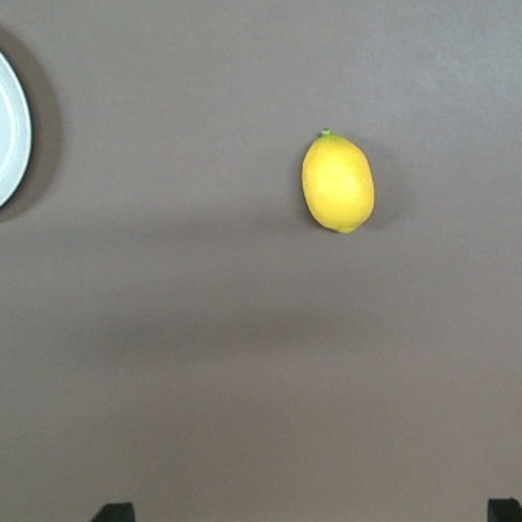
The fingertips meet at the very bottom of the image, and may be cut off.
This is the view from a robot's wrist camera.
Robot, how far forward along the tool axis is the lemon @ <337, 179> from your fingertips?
around 0.366 m

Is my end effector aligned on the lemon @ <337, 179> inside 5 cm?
no

